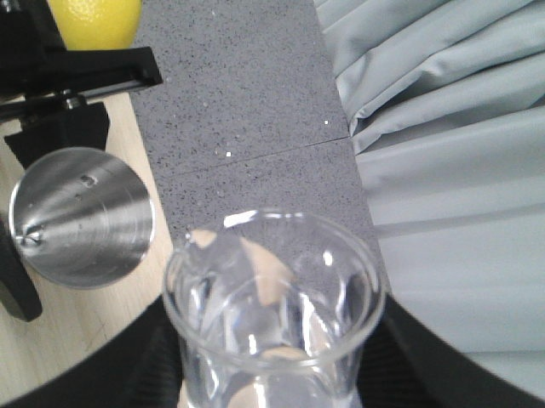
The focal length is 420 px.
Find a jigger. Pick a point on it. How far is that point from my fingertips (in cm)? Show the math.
Where the fingertips would meet: at (278, 308), depth ≈ 11.7 cm
Jigger: at (82, 218), depth ≈ 14.5 cm
Forward = object depth − fingertip depth = 14.5 − 11.7 = 2.8 cm
Right of the fingertips ≈ -6.7 cm
Down from the fingertips ≈ -2.4 cm
Distance = √(forward² + right² + down²) = √(2.8² + (-6.7)² + (-2.4)²) = 7.6 cm
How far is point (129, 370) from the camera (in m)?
0.072
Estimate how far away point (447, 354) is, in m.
0.077
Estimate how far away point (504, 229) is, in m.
0.515
